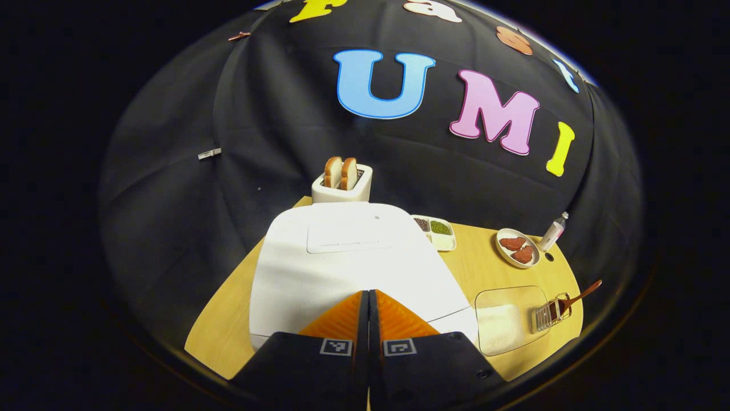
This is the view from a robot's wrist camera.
Looking through the camera, the white rice cooker at (x=353, y=257) is about 20.8 cm away.
In terms of distance to the camera, between pixel (x=257, y=226) and pixel (x=459, y=112) the larger belongs to pixel (x=257, y=226).
From the lens, pixel (x=396, y=144) is about 55.6 cm away.
The real-world distance between pixel (x=393, y=95) and the white rice cooker at (x=353, y=257) is approximately 54.6 cm.
Judging by eye, pixel (x=393, y=95) is 46.2 cm from the camera.
Of pixel (x=318, y=140) and pixel (x=404, y=109), the one in front from the camera's view is pixel (x=404, y=109).
Measured from the camera, pixel (x=254, y=235) is 76.1 cm away.
